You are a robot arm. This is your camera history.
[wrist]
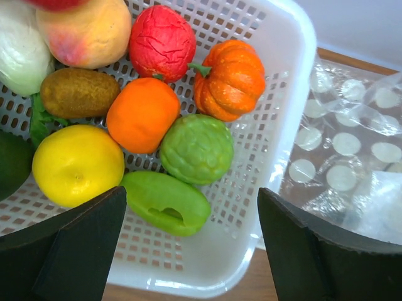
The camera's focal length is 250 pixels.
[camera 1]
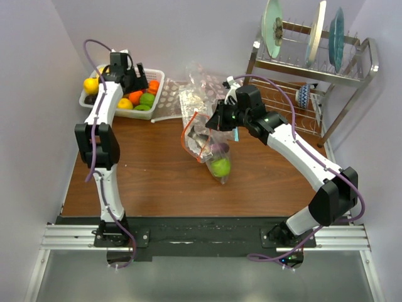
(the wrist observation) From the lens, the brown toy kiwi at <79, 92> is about 21.4 cm away.
